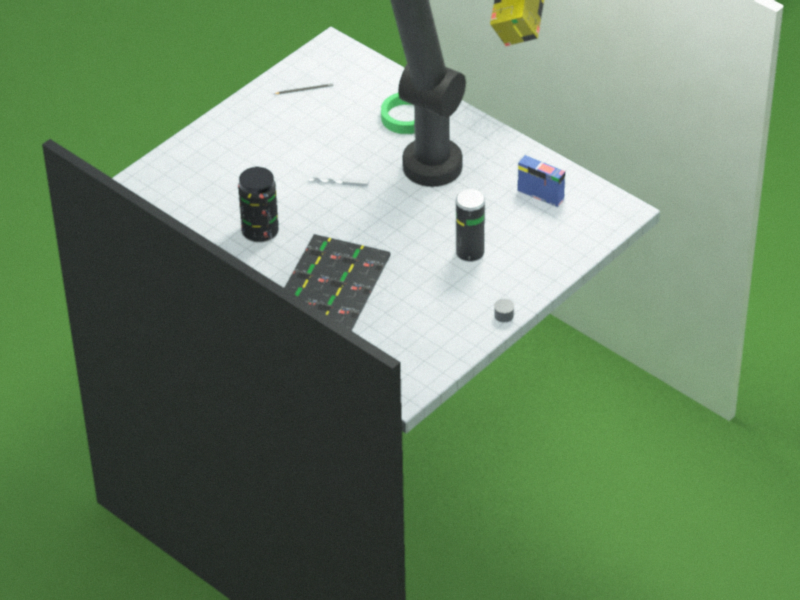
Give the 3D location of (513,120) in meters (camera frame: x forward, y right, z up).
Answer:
(5.208, 0.238, 0.376)

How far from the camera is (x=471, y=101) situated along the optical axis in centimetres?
527.3

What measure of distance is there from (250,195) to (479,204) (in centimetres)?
40.9

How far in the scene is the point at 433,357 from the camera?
4283 millimetres

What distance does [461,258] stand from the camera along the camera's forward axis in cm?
444.6

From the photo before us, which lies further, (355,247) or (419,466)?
(419,466)

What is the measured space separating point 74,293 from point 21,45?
1681 mm

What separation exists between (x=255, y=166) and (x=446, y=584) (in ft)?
3.35

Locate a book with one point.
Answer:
[337,277]

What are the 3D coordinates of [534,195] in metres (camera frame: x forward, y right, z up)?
(4.564, 0.247, 0.192)

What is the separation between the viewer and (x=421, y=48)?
4344 mm

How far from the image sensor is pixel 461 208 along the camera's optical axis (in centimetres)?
436.1

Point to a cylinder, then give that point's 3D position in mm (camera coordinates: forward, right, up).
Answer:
(504, 310), at (4327, 182, -18)

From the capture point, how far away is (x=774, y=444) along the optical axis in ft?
17.10

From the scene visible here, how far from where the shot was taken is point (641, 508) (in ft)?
16.71

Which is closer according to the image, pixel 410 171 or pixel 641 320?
pixel 410 171

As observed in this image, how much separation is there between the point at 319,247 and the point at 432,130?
301 millimetres

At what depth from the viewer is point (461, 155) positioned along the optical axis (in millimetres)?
4606

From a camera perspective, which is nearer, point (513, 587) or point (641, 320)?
point (513, 587)
